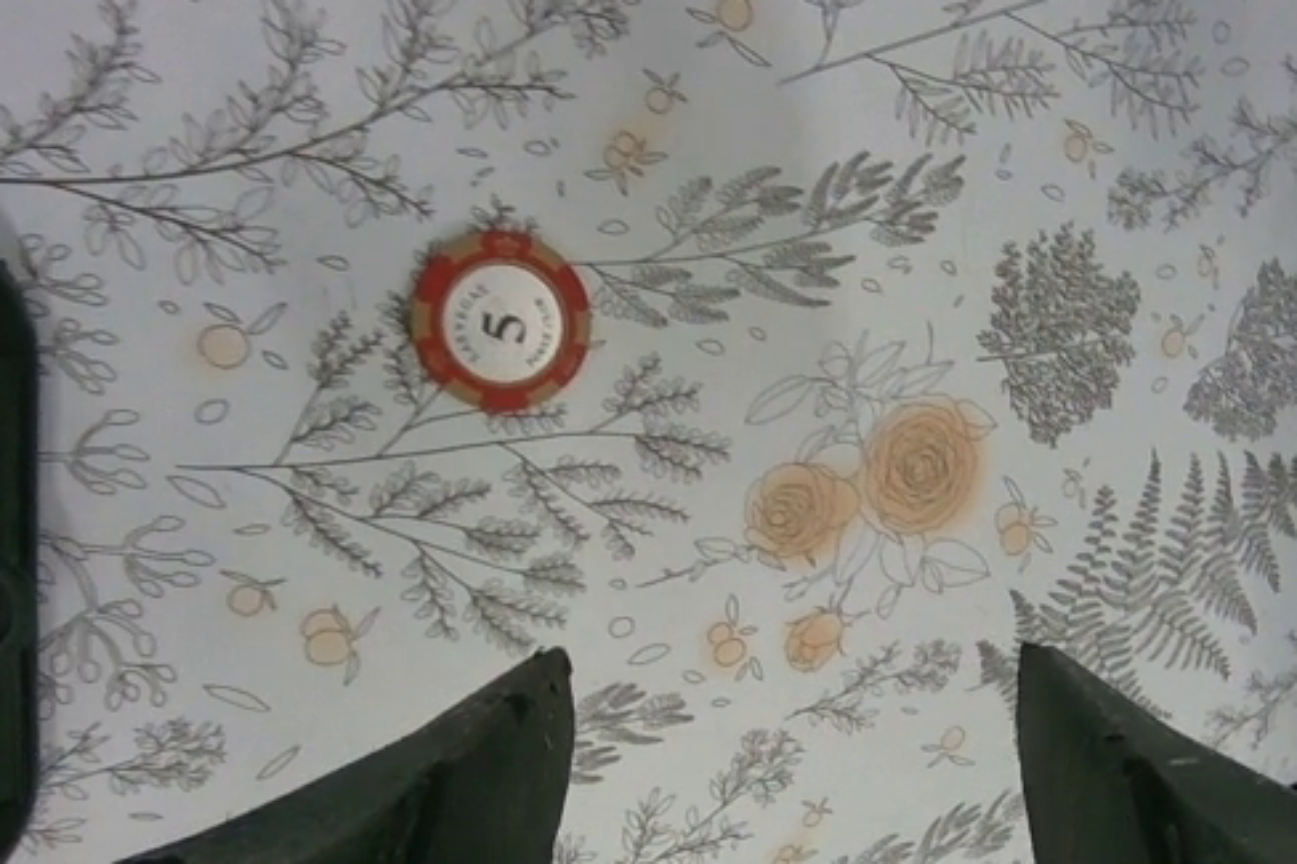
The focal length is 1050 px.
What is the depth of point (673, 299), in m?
0.252
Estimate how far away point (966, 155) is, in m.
0.278
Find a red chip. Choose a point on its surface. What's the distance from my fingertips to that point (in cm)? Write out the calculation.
Where the fingertips would meet: pixel (791, 680), depth ≈ 14.9 cm
Red chip: pixel (498, 301), depth ≈ 23.1 cm
Forward = object depth - fingertip depth = 23.1 - 14.9 = 8.2 cm
Right of the fingertips ≈ -6.6 cm
Down from the fingertips ≈ -7.3 cm
Distance = √(forward² + right² + down²) = √(8.2² + (-6.6)² + (-7.3)²) = 12.8 cm
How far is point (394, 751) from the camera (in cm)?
10.5
